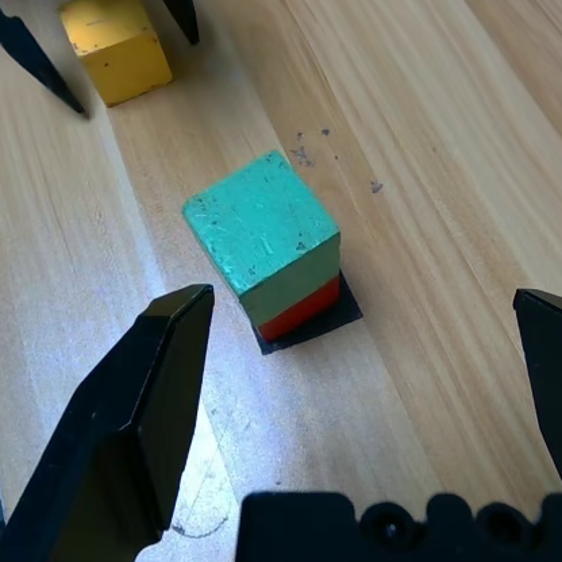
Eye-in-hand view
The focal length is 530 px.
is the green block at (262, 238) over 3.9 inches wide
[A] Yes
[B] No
[B]
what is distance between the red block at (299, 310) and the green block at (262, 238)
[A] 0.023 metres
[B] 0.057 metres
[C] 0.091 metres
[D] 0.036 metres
[B]
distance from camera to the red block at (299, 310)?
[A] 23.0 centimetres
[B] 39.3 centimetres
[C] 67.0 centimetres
[A]
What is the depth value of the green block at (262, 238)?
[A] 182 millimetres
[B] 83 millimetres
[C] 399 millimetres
[A]
